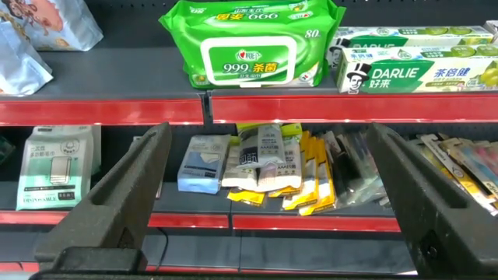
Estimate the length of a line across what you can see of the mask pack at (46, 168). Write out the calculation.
Actual size ~ 19.4 cm
Opposite edges: (21, 168), (91, 168)
Size in pixels = 91 - 21 = 70 px
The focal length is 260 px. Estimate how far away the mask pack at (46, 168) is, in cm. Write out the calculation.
Distance from the camera = focal length * actual size / size in pixels = 260 * 19.4 / 70 = 72.1 cm
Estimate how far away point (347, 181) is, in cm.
69.0
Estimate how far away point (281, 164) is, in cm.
70.4
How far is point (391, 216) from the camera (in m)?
0.647
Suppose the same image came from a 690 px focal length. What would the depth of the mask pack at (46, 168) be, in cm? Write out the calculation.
Distance from the camera = focal length * actual size / size in pixels = 690 * 19.4 / 70 = 191.2 cm
